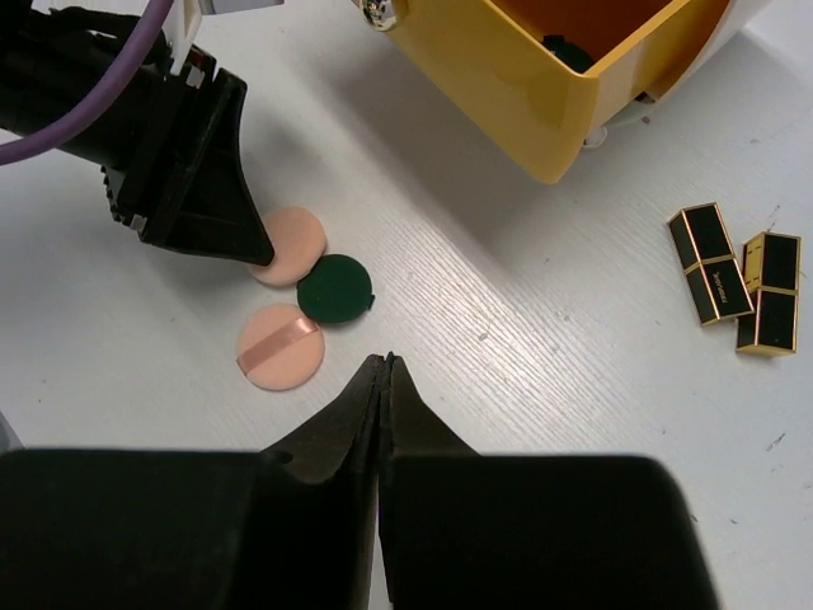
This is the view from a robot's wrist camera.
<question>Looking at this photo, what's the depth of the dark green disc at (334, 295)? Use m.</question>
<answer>The dark green disc at (334, 295) sits about 0.338 m away.</answer>
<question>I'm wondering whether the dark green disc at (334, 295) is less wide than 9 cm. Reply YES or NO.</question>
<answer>YES</answer>
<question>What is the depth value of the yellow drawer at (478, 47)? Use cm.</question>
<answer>The depth is 20.9 cm.</answer>
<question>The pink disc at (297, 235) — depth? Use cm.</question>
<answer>Depth: 34.8 cm.</answer>
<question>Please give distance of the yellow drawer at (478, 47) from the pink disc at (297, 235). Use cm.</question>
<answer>It comes to 18.5 cm.</answer>
